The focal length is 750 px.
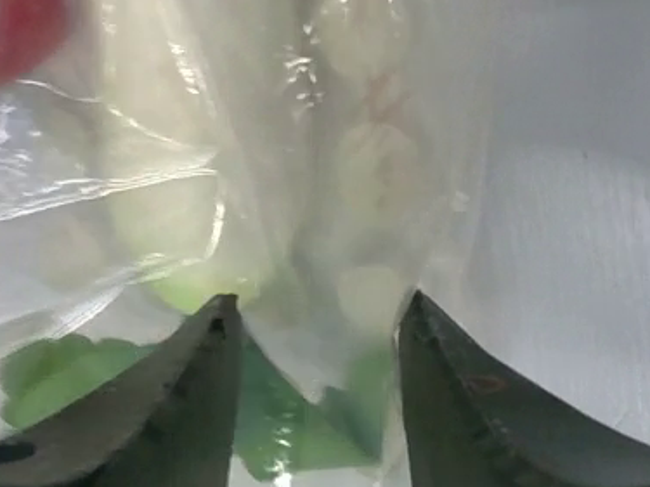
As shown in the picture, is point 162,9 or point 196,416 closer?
point 196,416

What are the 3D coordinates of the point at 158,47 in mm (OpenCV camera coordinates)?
(-36, -42, 160)

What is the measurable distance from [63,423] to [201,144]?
0.093 meters

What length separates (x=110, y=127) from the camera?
0.549 feet

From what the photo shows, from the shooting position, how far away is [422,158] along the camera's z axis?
0.622 ft

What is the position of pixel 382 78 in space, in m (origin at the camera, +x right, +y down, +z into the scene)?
(0.014, -0.040, 0.182)

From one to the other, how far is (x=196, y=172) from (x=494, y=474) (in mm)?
117

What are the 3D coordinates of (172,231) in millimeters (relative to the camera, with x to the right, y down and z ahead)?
(-35, -3, 172)

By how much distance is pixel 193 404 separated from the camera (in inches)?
3.52

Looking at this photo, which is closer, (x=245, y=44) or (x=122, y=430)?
(x=122, y=430)

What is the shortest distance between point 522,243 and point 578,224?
16 millimetres

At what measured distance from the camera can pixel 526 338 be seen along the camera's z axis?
0.211m

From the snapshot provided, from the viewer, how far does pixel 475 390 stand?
0.305 ft

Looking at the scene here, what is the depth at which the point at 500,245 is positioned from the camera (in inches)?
7.97

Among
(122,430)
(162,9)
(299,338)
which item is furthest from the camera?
(299,338)

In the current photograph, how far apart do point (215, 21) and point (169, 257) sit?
0.054 m

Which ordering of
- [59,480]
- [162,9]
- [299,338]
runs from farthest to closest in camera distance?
[299,338] → [162,9] → [59,480]

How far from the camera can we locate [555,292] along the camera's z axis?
0.200m

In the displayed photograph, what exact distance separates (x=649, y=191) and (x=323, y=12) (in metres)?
0.088

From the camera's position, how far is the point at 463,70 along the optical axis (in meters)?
0.186

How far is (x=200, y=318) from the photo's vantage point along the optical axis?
0.127 metres

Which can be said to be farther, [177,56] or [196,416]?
[177,56]

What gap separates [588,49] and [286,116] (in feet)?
0.235
